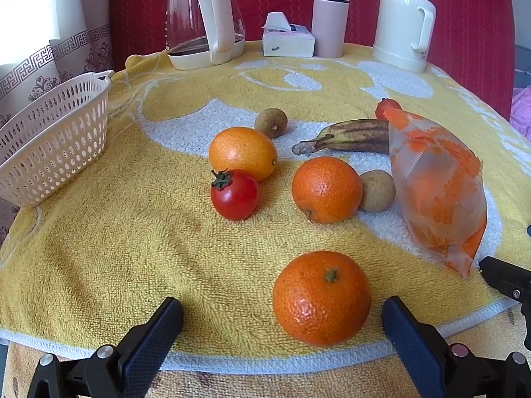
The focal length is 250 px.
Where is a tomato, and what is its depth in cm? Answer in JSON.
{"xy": [234, 194], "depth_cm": 12.8}
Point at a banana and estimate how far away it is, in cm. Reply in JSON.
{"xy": [347, 137], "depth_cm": 17.0}
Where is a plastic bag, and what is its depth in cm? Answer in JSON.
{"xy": [438, 194], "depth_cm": 8.9}
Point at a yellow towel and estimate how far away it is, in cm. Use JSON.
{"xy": [104, 249], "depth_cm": 12.5}
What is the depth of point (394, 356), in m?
0.097
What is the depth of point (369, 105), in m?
0.241
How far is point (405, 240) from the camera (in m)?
0.131
